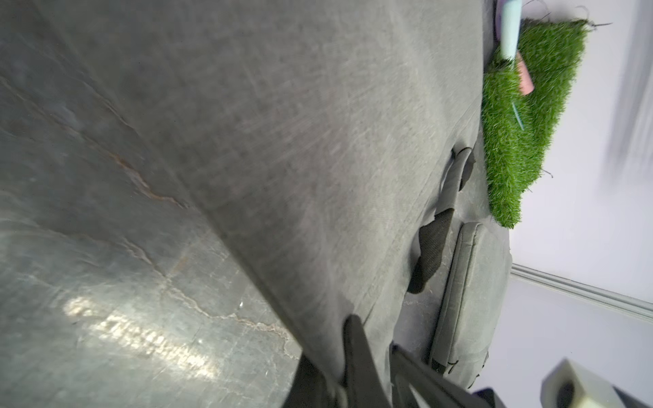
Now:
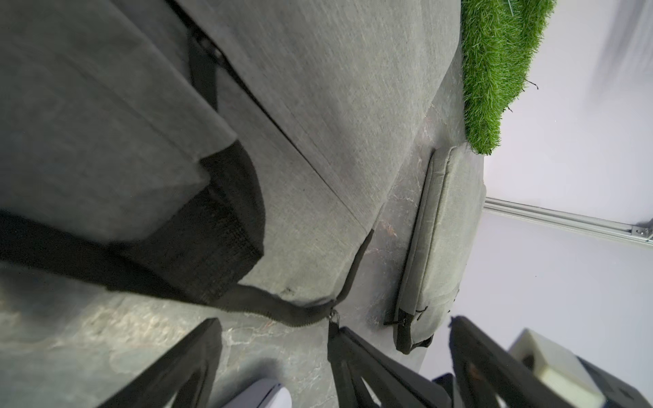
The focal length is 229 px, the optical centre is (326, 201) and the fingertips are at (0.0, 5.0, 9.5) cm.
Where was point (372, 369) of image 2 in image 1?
[422, 382]
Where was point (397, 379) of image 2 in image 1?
[444, 391]
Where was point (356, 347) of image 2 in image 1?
[408, 363]
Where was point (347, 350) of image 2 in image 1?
[400, 365]
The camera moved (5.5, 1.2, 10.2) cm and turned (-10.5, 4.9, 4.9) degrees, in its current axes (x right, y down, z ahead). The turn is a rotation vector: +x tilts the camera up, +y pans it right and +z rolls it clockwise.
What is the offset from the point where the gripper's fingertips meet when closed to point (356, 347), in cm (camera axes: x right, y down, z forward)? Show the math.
In image 1: (408, 363)
Lens distortion: small, but non-square pixels can throw off triangulation
Depth ≈ 13.8 cm
Right of the camera ≈ 1.8 cm
Down from the camera ≈ 8.3 cm
Offset = (right, down, depth) - fingertips = (1.8, 8.3, 13.8) - (0.0, 5.0, 9.5) = (1.8, 3.3, 4.3) cm
Between the fingers? no
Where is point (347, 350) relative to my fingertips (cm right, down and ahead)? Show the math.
In image 1: (400, 365)
Lens distortion: small
Corrected for the turn = (400, 365) rotated by (10.5, -4.9, -4.9) degrees = (383, 300)
Disparity in y = 300 - 350 = -50 px
Pixels from centre = 300 - 201 = 99 px
Depth = (focal length * move down - pixels from centre * move ahead) / disparity = (229 * 1.2 - 99 * 10.2) / (-50) = (274.8 - 1009.8) / (-50) = -735 / (-50) = 14.7 cm
Right of the camera ≈ 1.3 cm
Down from the camera ≈ 9.0 cm
Offset = (right, down, depth) - fingertips = (1.3, 9.0, 14.7) - (0.0, 5.0, 9.5) = (1.3, 4.0, 5.2) cm
Between the fingers? no
